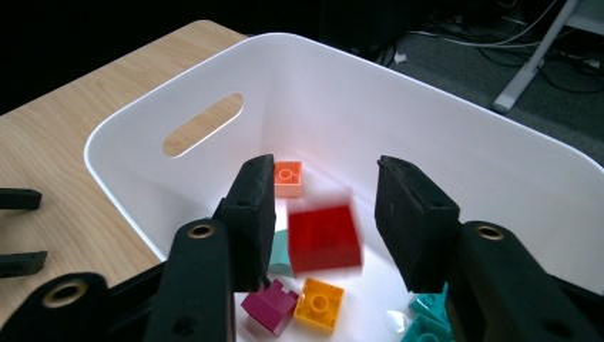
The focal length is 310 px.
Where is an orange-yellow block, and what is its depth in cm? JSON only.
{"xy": [319, 299], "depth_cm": 24.4}
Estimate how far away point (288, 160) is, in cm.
34.3
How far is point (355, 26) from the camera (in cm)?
142.3
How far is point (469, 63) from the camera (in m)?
1.63
